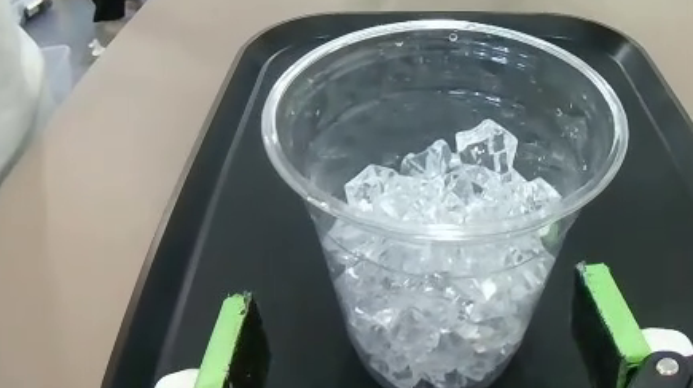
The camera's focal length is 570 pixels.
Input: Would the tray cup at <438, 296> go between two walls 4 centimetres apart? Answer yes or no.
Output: No.
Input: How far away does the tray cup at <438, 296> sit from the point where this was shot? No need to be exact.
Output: 14 centimetres.
